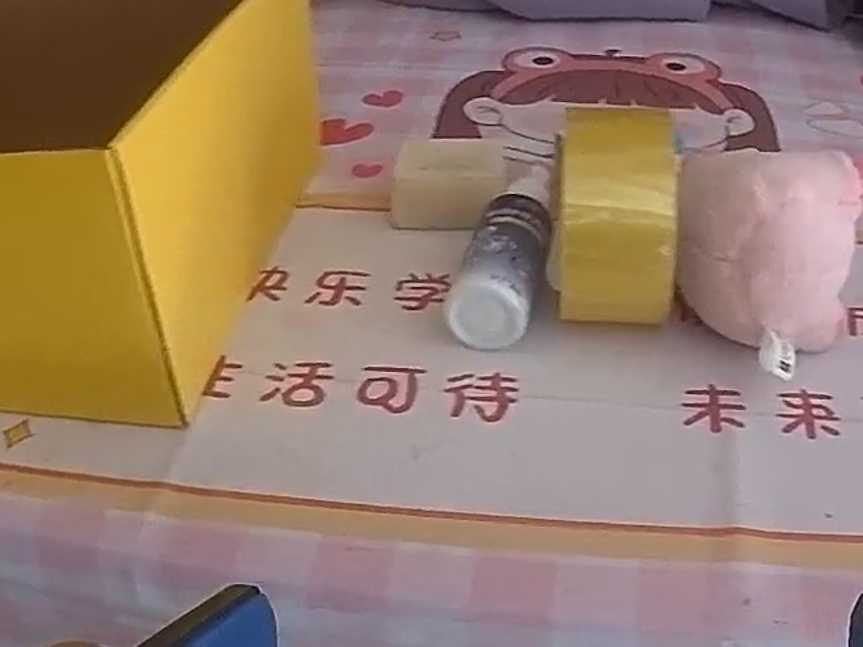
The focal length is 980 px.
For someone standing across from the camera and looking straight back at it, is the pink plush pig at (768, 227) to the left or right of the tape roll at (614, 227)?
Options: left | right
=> left
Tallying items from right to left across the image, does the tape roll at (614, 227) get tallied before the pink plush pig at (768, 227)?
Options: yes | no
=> no
